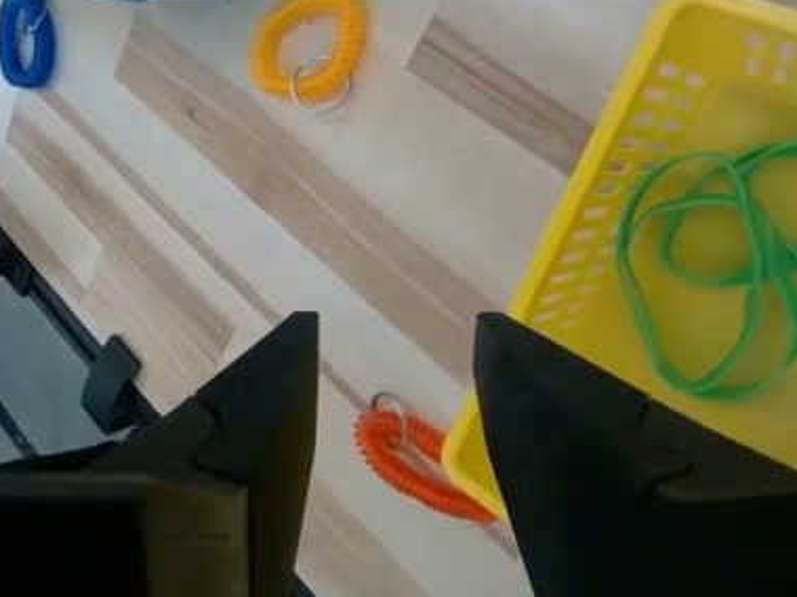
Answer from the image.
**In your own frame, how far and which ways do you need to move to touch the yellow basket seen at (753, 51) (millimetres)? A rough figure will do. Digits only. Positive means right and up and forward.**
(96, 35, 82)

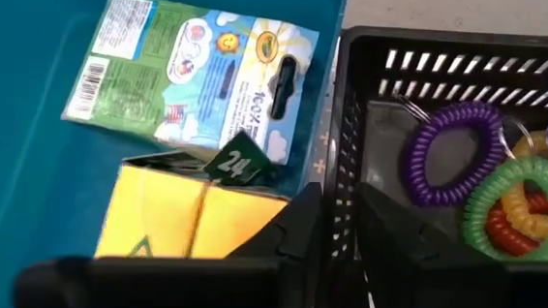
**In your own frame, how far and which ways do you need to move to touch the green-blue packet seen at (192, 44) (millimetres)? A rough figure will do. Digits only. Use signs: + is right and up and forward.**
(-67, 46, 63)

